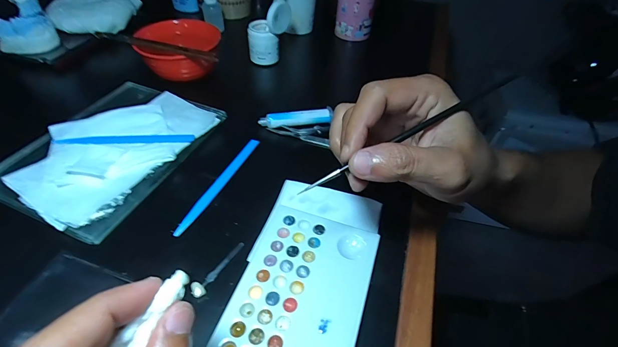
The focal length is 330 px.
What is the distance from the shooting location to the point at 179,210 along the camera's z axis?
0.307m

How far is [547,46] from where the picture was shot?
885mm

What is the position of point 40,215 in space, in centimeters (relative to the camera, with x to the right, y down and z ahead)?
(-22.5, 3.5, 27.6)

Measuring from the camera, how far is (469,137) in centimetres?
21.1

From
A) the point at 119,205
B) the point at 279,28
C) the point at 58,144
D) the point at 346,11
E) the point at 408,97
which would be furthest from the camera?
the point at 346,11

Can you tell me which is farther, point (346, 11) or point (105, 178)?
point (346, 11)

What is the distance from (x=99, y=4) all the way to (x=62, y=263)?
0.433 meters

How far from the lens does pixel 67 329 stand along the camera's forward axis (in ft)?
0.357

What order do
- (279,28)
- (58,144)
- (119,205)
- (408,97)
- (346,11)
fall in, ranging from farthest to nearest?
1. (346,11)
2. (279,28)
3. (58,144)
4. (119,205)
5. (408,97)

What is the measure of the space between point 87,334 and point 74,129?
30.2 centimetres

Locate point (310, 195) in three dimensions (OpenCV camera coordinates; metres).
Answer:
(0.001, 0.022, 0.319)

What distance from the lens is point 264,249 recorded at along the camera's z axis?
0.272 meters

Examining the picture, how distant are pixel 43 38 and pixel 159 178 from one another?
1.031ft

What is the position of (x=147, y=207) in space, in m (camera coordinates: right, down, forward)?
(-0.152, 0.032, 0.310)

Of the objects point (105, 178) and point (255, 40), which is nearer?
point (105, 178)

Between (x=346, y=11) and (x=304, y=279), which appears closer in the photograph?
(x=304, y=279)

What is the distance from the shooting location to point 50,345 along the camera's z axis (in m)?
0.103

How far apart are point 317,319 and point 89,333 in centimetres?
15.2

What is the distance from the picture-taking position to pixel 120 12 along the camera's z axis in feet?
1.688

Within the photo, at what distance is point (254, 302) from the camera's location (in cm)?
24.0

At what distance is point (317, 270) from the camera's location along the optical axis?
259 mm

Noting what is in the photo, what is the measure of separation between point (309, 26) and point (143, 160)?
1.229 feet

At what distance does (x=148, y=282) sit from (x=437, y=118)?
0.185m
